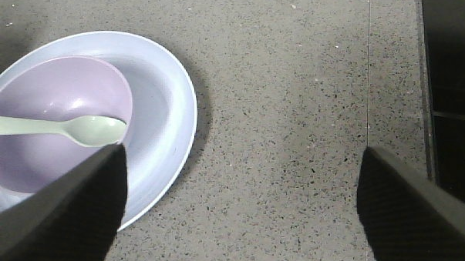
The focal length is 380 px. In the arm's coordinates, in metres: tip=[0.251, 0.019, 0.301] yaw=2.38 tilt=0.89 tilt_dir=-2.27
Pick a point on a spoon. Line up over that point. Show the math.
Spoon: pixel (86, 130)
Where the gripper would land: (259, 250)
Error right in the image: about -0.165 m
Error up in the image: about 0.102 m
Image right, in the arm's axes = (cos(yaw), sin(yaw)) = (cos(2.38), sin(2.38)) = (-0.724, 0.690)
Image up, in the arm's axes = (-sin(yaw), cos(yaw)) = (-0.690, -0.724)
Move = error right * image right + error up * image up = -0.165 * (-0.724, 0.690) + 0.102 * (-0.690, -0.724) = (0.049, -0.188) m
Target = tip + move = (0.251, 0.019) + (0.049, -0.188) = (0.300, -0.169) m
Length of the move = sqrt(0.049^2 + (-0.188)^2) = 0.194 m
Lined up already (within 0.02 m)? 0.194 >= 0.02, so no
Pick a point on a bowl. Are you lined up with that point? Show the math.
Bowl: pixel (65, 88)
Where the gripper would land: (259, 250)
Error right in the image: about -0.202 m
Error up in the image: about 0.154 m
Image right, in the arm's axes = (cos(yaw), sin(yaw)) = (cos(2.38), sin(2.38)) = (-0.724, 0.690)
Image up, in the arm's axes = (-sin(yaw), cos(yaw)) = (-0.690, -0.724)
Move = error right * image right + error up * image up = -0.202 * (-0.724, 0.690) + 0.154 * (-0.690, -0.724) = (0.040, -0.251) m
Target = tip + move = (0.251, 0.019) + (0.040, -0.251) = (0.291, -0.232) m
Length of the move = sqrt(0.040^2 + (-0.251)^2) = 0.254 m
Lined up (within 0.02 m)? 0.254 >= 0.02, so no
